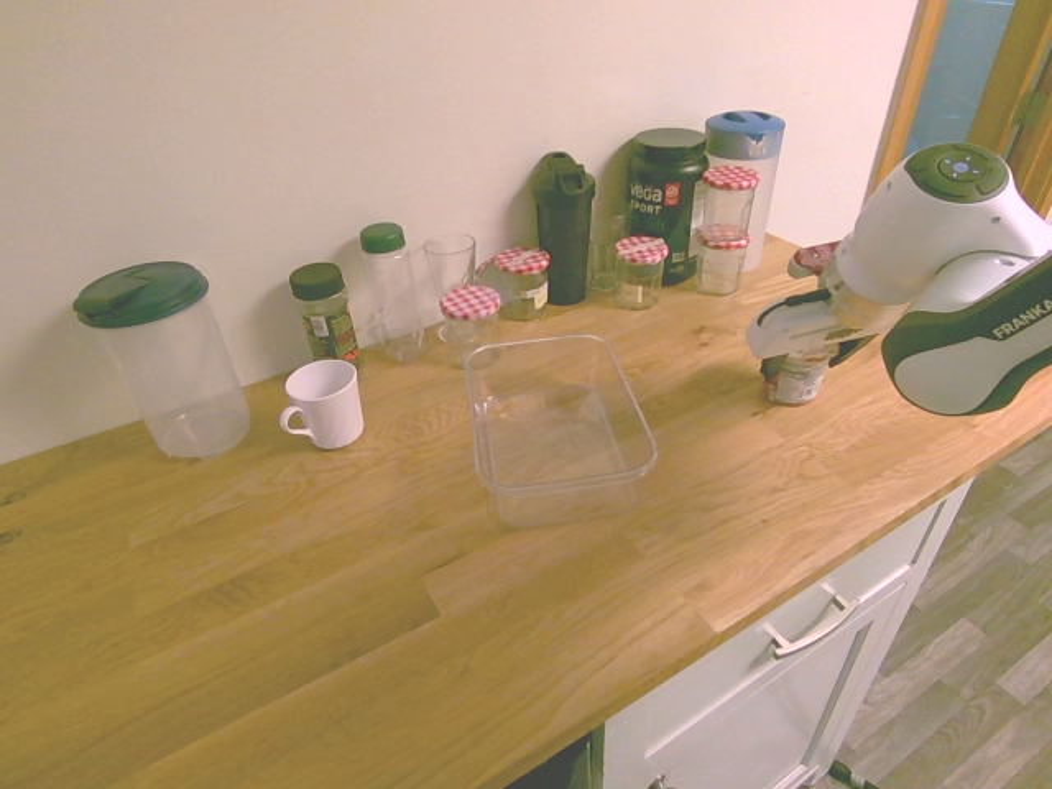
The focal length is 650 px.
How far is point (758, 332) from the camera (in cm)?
68.5
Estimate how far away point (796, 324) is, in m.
0.654
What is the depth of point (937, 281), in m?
0.534
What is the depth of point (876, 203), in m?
0.542
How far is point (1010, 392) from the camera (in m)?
0.475
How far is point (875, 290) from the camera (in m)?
0.591
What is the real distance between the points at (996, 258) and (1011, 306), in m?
0.101
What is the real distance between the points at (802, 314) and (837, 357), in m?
0.186
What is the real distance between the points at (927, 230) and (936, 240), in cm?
1.2
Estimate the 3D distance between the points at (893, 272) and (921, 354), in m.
0.097
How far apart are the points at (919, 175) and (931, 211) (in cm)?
3.0
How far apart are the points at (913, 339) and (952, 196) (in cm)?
10.9
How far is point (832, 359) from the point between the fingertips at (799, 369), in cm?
4.1
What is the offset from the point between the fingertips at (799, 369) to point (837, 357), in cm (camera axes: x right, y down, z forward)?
4.0, -1.4, -1.6
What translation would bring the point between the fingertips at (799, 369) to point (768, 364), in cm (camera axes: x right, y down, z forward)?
-5.3, -0.4, -3.6
